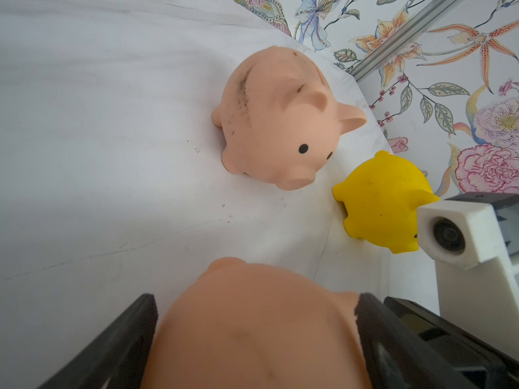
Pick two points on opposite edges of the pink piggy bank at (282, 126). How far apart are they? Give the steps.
Real size ≈ 10.2 cm
Edge pixels: (229, 79), (324, 164)
Size in the image = √((324 - 229)² + (164 - 79)²) = 127 px
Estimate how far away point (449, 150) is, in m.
0.609
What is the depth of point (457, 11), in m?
0.591
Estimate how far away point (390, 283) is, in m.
0.328
